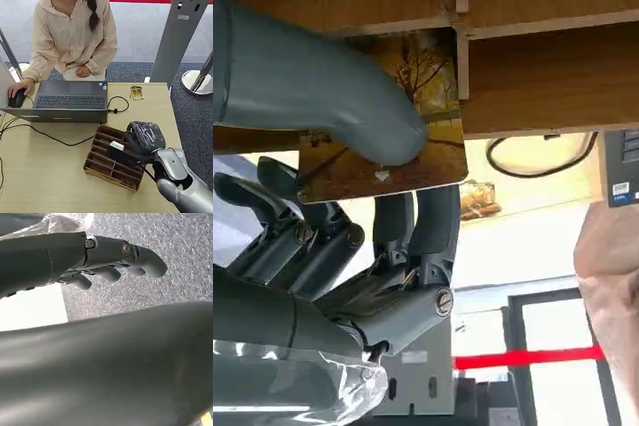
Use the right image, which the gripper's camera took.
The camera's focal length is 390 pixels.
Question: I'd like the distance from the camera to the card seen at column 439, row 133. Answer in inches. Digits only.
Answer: 4.8

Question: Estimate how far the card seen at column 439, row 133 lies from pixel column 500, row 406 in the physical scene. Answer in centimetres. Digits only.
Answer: 98.1

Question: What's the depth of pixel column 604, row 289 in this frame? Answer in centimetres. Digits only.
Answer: 66.1

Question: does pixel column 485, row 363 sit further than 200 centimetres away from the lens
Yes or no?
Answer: No.

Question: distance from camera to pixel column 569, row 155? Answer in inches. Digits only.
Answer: 15.0

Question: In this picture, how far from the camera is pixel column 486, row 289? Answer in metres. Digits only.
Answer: 3.227

